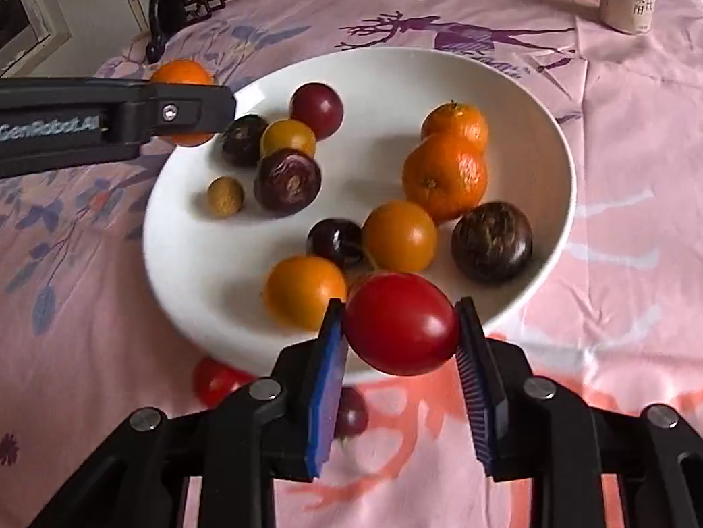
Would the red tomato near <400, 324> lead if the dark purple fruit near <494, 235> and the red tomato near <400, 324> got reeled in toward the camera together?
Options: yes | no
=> yes
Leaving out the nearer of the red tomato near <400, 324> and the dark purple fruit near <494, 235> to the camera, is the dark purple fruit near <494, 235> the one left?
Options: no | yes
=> yes
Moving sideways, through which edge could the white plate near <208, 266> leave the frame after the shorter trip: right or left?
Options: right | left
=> left
